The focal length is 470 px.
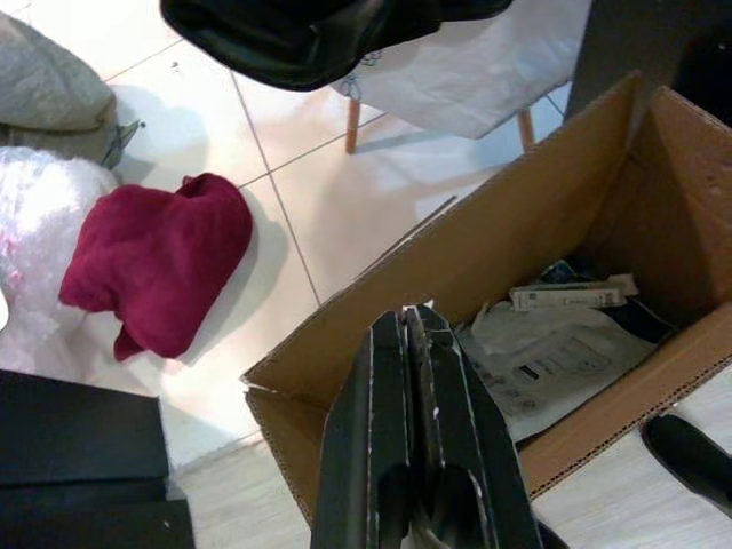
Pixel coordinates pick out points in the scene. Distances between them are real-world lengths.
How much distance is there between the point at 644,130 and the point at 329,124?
708mm

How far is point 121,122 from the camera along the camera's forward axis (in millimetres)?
1165

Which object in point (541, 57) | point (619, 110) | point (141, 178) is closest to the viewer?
point (619, 110)

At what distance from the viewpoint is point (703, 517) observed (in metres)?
0.618

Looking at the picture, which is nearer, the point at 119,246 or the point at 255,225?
the point at 119,246

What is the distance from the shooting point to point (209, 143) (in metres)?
1.073

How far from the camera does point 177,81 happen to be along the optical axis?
116.9 centimetres

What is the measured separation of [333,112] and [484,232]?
0.686 metres

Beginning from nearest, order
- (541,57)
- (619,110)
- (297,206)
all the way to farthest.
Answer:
(619,110) → (541,57) → (297,206)

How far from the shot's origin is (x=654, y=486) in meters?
0.643

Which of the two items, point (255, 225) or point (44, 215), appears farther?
point (255, 225)

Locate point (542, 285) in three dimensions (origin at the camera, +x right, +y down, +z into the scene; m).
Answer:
(0.236, 0.018, 0.647)

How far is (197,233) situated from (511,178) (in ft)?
2.028

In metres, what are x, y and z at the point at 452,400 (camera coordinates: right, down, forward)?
(0.012, 0.020, 0.071)

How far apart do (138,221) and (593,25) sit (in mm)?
731

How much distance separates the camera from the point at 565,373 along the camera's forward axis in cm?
57.7

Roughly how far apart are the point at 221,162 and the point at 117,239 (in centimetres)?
33.5

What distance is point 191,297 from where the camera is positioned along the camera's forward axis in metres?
0.844

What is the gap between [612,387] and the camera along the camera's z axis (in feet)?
1.707

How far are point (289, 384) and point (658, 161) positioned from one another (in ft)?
1.323

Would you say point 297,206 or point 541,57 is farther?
point 297,206

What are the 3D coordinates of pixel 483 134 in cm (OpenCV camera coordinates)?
(17.6, -22.1, 74.3)

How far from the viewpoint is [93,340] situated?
921mm
